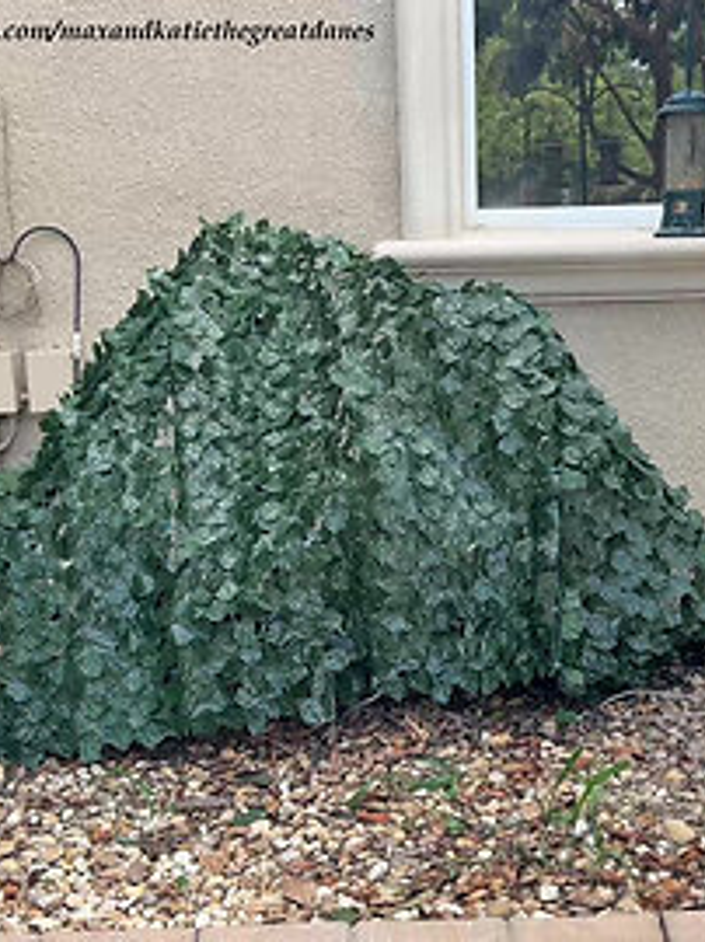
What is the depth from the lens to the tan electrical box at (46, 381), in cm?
499.2
